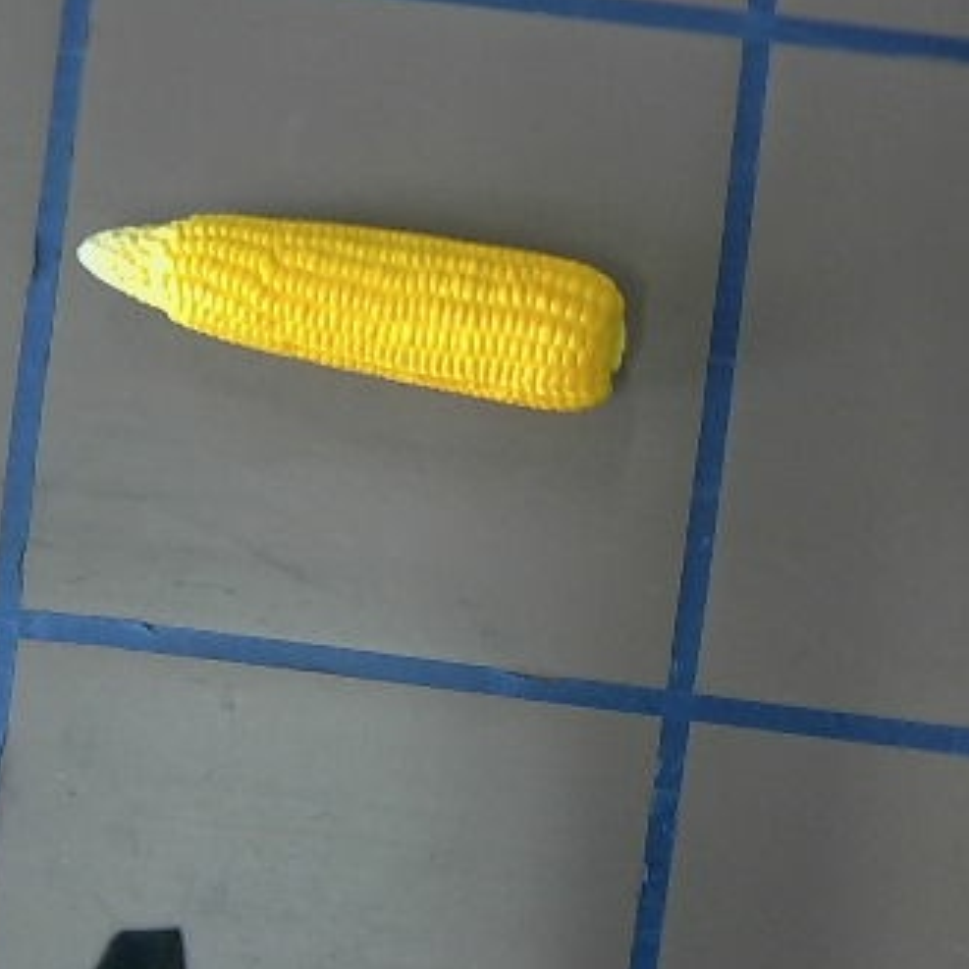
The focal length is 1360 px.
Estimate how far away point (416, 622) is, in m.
0.482
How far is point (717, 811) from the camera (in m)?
0.481
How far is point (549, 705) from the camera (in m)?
0.481
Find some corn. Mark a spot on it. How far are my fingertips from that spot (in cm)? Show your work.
Where the fingertips would meet: at (590, 956), depth ≈ 16.0 cm
Corn: at (460, 316), depth ≈ 43.4 cm
Ahead = object depth - fingertip depth = 43.4 - 16.0 = 27.4 cm
Right of the fingertips ≈ -2.1 cm
Down from the fingertips ≈ -10.4 cm
Straight-line distance = √(ahead² + right² + down²) = √(27.4² + (-2.1)² + (-10.4)²) = 29.4 cm
